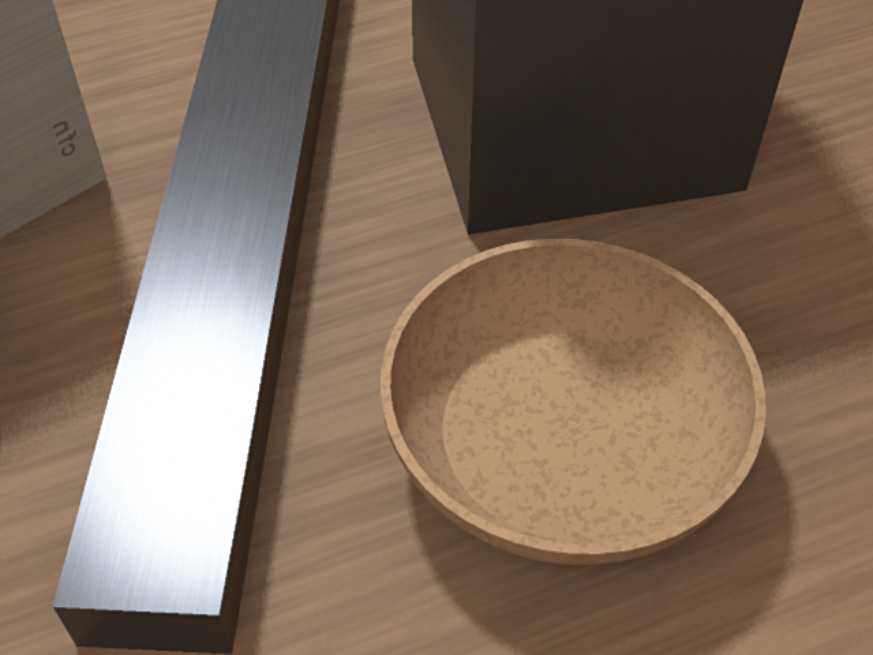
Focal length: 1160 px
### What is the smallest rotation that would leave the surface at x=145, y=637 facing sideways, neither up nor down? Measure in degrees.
0°.

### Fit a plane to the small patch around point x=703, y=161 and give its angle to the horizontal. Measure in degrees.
90°.

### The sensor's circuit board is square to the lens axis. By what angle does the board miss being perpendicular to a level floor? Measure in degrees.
52°.

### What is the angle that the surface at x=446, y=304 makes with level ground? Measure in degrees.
69°.

